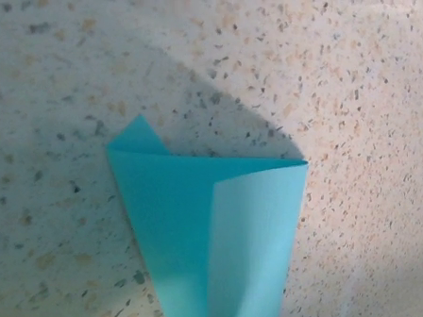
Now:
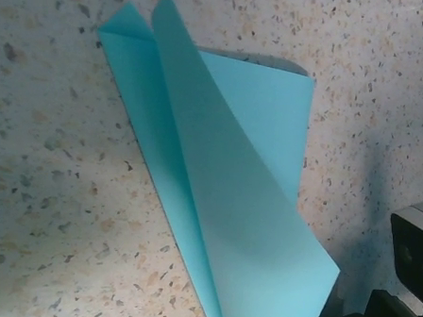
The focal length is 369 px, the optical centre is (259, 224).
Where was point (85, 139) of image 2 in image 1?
[15, 155]
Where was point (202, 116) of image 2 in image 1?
moved
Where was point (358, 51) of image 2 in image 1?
[347, 54]
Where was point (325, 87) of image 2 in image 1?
[311, 93]
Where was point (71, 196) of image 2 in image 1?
out of view
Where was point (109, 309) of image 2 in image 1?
out of view
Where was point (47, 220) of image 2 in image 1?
out of view
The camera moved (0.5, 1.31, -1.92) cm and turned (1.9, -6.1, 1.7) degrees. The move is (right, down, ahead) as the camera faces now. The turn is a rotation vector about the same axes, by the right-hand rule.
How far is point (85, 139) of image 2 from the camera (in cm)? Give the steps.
Match in image 1: (15, 155)
Lens distortion: small
Without the rotation = (15, 155) rotated by (-1.9, 6.1, -1.7) degrees = (67, 178)
Parallax in y = 178 − 139 = 39 px
Pixels from centre = 178 − 224 = -46 px
Depth = (focal length × move down − pixels from centre × move ahead) ÷ parallax = (369 × 1.31 − (-46) × (-1.92)) ÷ 39 = (483.39 − 88.32) ÷ 39 = 395.07 ÷ 39 = 10.1 cm
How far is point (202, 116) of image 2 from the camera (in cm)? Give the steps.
Match in image 1: it moved, so can't triangulate
Estimated depth ≈ 11.0 cm
